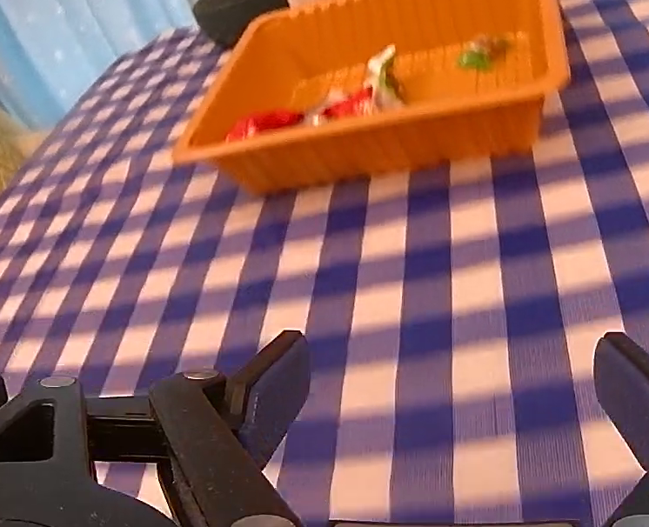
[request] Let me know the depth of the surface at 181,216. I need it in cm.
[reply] 50.6
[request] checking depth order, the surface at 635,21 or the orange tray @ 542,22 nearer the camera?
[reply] orange tray @ 542,22
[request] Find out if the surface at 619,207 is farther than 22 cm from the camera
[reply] Yes.
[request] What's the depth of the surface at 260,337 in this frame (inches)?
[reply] 14.8
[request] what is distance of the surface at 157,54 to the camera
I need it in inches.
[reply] 34.2
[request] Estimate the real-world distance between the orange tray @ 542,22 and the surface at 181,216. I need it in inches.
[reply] 12.0
